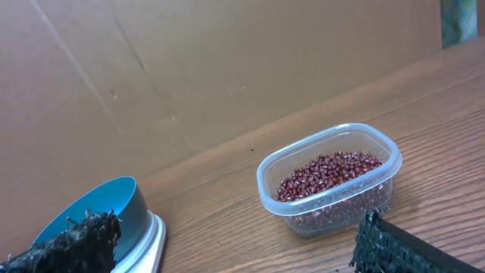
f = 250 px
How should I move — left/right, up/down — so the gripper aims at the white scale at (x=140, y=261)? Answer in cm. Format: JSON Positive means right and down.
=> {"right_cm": -14.2, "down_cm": 23.4}
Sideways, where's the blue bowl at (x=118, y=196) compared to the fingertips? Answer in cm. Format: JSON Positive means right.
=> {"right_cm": -21.7}
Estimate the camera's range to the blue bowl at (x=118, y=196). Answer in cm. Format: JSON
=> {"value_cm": 43.2}
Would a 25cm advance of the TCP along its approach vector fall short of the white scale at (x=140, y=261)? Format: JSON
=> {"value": false}
